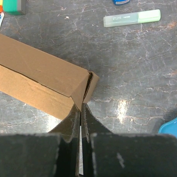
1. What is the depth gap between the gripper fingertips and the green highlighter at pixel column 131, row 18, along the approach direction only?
0.230m.
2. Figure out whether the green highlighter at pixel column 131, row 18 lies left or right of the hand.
Right.
